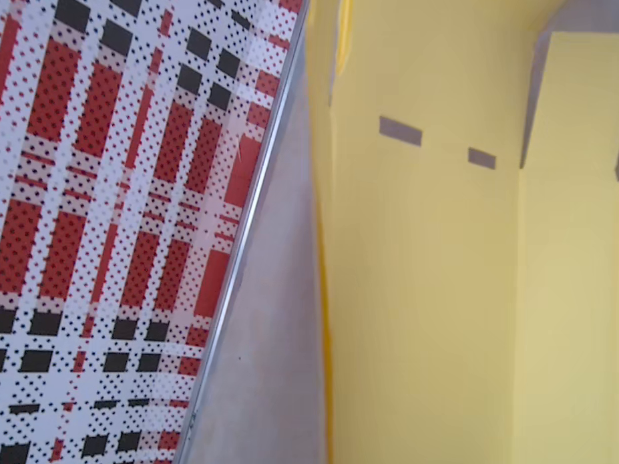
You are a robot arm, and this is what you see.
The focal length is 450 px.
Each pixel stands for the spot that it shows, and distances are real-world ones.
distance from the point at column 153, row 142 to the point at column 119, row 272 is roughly 11.4 cm
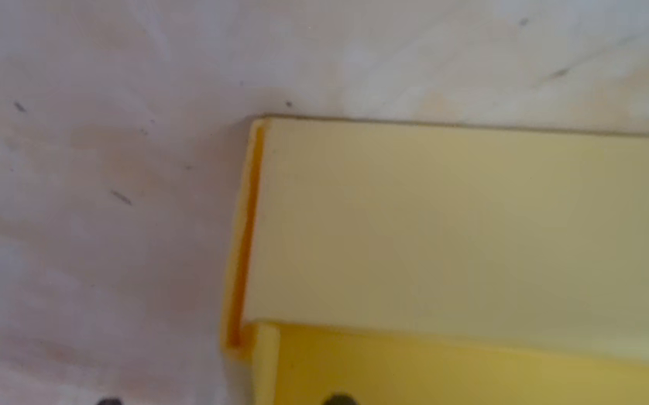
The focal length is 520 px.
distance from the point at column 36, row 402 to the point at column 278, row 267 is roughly 30.4 cm
